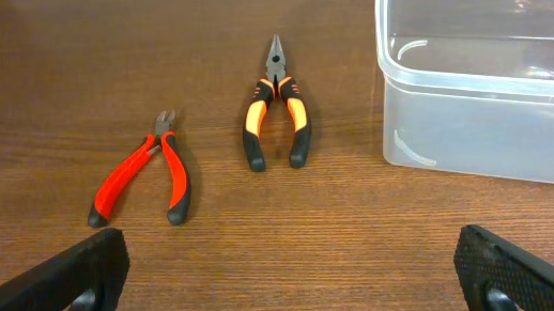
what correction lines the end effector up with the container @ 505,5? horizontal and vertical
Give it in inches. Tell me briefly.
You'd go 7.7 inches to the right and 1.1 inches up.

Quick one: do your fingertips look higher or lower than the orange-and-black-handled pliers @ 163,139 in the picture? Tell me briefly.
In the picture, the fingertips appear lower than the orange-and-black-handled pliers @ 163,139.

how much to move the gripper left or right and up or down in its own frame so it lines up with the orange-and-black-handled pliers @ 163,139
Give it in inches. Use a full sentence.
It's 4.2 inches to the left and 2.5 inches down in the gripper's frame.

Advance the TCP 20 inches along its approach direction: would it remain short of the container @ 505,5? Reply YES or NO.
NO

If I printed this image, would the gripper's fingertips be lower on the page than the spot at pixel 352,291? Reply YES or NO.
NO.

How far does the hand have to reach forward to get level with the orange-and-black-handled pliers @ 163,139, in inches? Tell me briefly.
Close to 6.9 inches.

